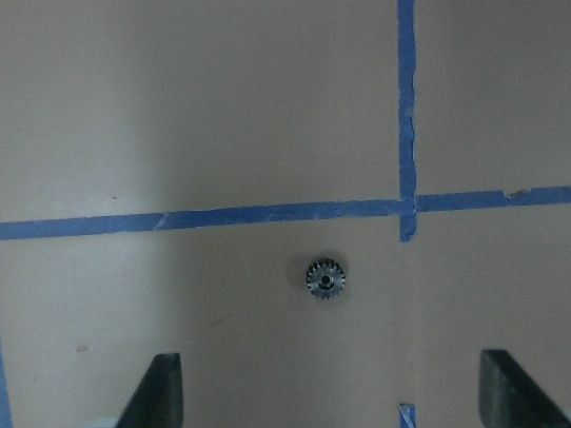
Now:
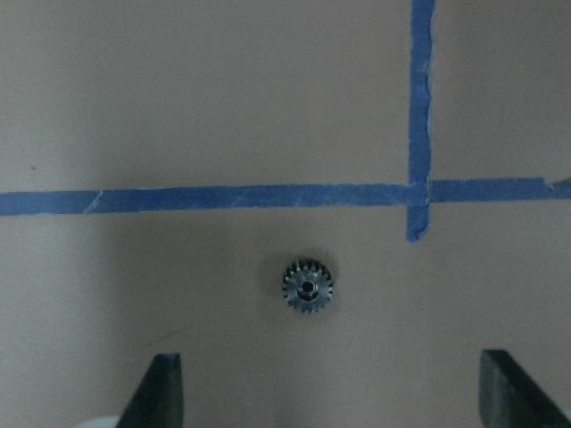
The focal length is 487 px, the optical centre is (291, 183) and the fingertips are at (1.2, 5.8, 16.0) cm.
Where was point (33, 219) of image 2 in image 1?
[114, 236]
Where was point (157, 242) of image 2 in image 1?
[209, 251]
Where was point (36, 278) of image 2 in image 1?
[116, 282]
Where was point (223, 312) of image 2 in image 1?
[261, 302]
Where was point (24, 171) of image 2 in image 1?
[107, 200]
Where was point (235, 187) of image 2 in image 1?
[268, 206]
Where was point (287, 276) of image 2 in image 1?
[310, 272]
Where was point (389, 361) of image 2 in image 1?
[390, 336]
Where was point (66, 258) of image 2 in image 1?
[140, 266]
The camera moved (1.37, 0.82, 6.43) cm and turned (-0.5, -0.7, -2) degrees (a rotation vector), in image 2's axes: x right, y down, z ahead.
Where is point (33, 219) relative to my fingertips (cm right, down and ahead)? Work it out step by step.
In image 1: (114, 236)
Lens distortion: small
Corrected for the turn = (114, 236) rotated by (0.5, 0.7, 2) degrees = (119, 225)
Parallax in x = 119 - 33 = 86 px
Pixels from centre = 119 - 291 = -172 px
Depth = (focal length * move right - pixels from centre * move ahead) / parallax = (487 * 1.37 - (-172) * 6.43) / 86 = (667.19 - (-1105.96)) / 86 = 1773.15 / 86 = 20.6 cm
Right of the camera = (x - centre x) * depth / focal length = (33 - 291) * 20.6 / 487 = -10.9 cm
Down from the camera = (y - centre y) * depth / focal length = (219 - 183) * 20.6 / 487 = 1.5 cm
Offset = (right, down, depth) - fingertips = (-10.9, 1.5, 20.6) - (1.2, 5.8, 16.0) = (-12.1, -4.3, 4.6) cm
Would the fingertips close on that exact spot? no
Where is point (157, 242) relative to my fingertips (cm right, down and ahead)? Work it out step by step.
In image 1: (209, 251)
Lens distortion: small
Corrected for the turn = (209, 251) rotated by (0.5, 0.7, 2) degrees = (213, 244)
Parallax in x = 213 - 157 = 56 px
Pixels from centre = 213 - 291 = -78 px
Depth = (focal length * move right - pixels from centre * move ahead) / parallax = (487 * 1.37 - (-78) * 6.43) / 56 = (667.19 - (-501.54)) / 56 = 1168.73 / 56 = 20.9 cm
Right of the camera = (x - centre x) * depth / focal length = (157 - 291) * 20.9 / 487 = -5.8 cm
Down from the camera = (y - centre y) * depth / focal length = (242 - 183) * 20.9 / 487 = 2.5 cm
Offset = (right, down, depth) - fingertips = (-5.8, 2.5, 20.9) - (1.2, 5.8, 16.0) = (-7.0, -3.3, 4.9) cm
Would the fingertips close on that exact spot? no
